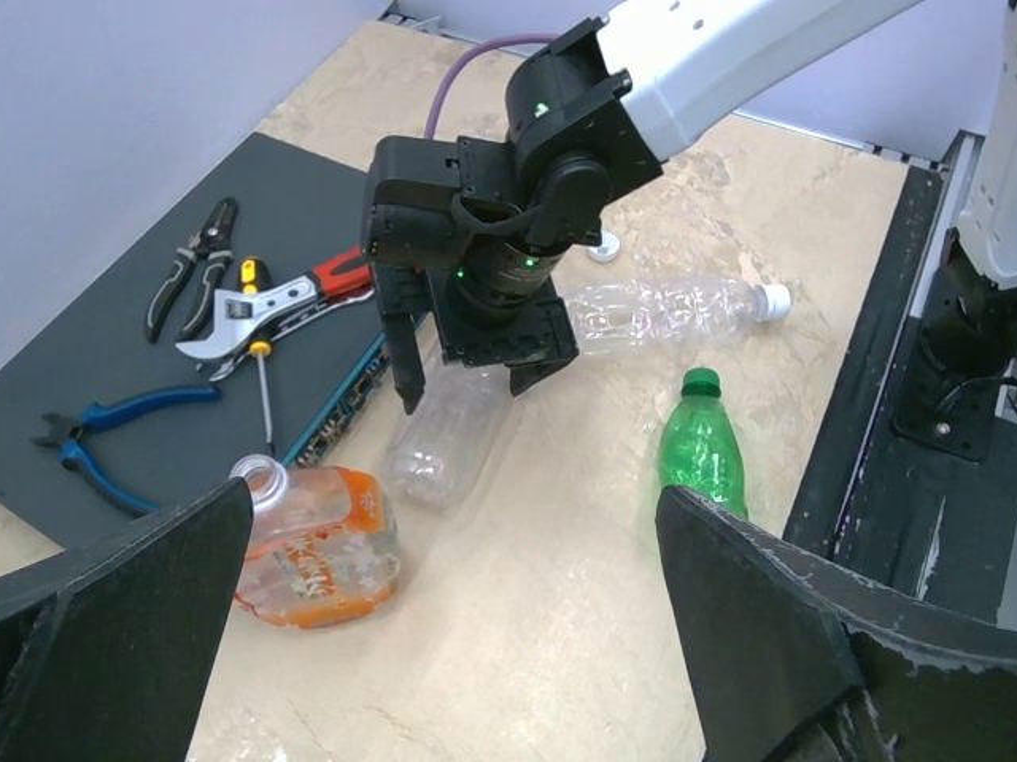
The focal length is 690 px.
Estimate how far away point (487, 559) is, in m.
0.533
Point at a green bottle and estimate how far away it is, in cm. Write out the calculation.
Pixel: (698, 445)
Endpoints: (659, 450), (737, 442)
Apparent size = sqrt((737 - 659)^2 + (450 - 442)^2) = 78 px
Actual size: about 5.9 cm
Distance from the camera = focal length * actual size / apparent size = 690 * 5.9 / 78 = 52.2 cm
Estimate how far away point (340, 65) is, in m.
0.877
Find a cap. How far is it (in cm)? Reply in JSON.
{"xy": [703, 380], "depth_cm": 56.7}
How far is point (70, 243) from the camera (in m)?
0.675
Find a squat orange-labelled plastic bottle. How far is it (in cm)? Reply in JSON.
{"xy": [324, 559], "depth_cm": 43.4}
